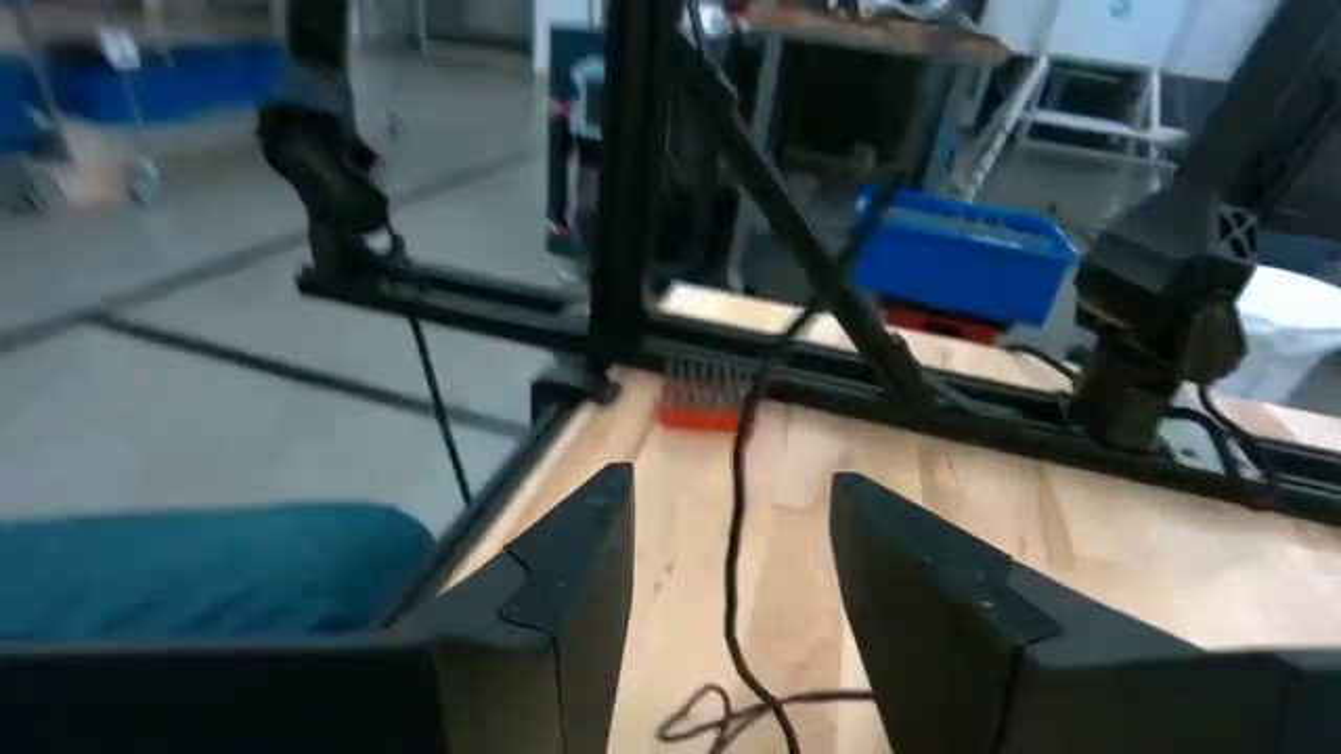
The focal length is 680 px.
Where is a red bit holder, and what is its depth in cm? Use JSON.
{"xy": [705, 386], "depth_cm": 47.5}
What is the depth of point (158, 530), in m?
0.458
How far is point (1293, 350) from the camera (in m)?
1.329
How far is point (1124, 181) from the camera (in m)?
4.075
